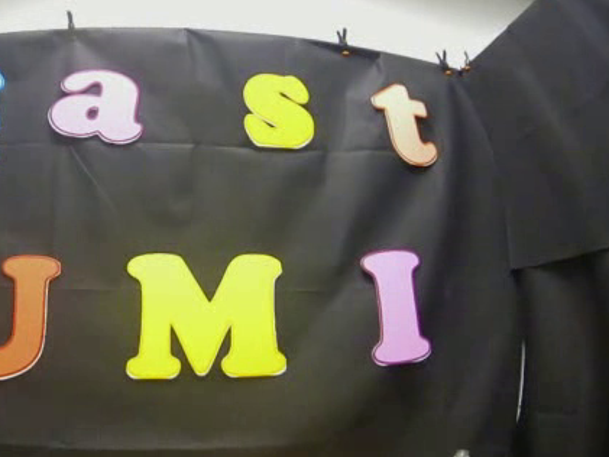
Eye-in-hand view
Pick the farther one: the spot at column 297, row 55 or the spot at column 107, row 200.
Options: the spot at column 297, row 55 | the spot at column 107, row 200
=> the spot at column 297, row 55
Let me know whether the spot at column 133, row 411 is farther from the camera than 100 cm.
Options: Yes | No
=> No
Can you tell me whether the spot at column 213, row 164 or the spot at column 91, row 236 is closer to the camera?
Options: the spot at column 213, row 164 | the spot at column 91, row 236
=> the spot at column 91, row 236
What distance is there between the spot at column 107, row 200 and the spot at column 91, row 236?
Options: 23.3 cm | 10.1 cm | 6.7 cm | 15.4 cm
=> 10.1 cm
